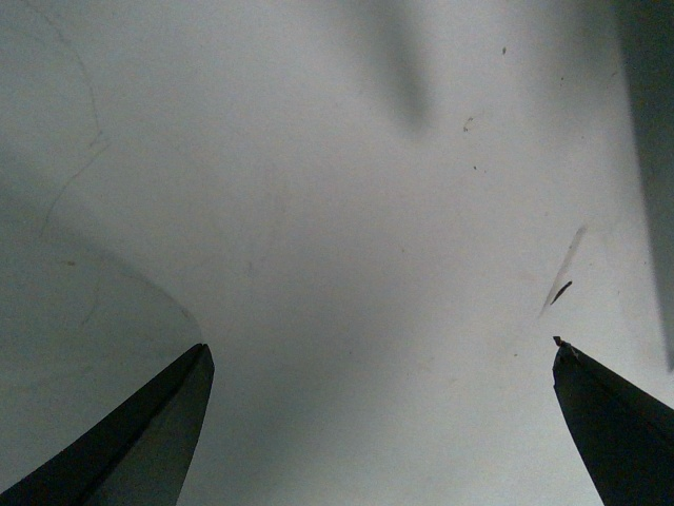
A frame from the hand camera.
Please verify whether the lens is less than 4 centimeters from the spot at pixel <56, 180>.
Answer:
no
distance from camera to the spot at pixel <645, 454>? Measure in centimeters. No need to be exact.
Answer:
It's roughly 7 centimeters from the lens.
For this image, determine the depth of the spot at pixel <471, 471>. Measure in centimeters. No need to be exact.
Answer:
It's 20 centimeters away.
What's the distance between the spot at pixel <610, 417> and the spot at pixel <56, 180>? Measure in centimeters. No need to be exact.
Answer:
Straight line: 11 centimeters.
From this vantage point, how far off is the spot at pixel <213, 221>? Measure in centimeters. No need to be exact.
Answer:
I'd estimate 10 centimeters.
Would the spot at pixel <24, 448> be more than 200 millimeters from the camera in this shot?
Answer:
no
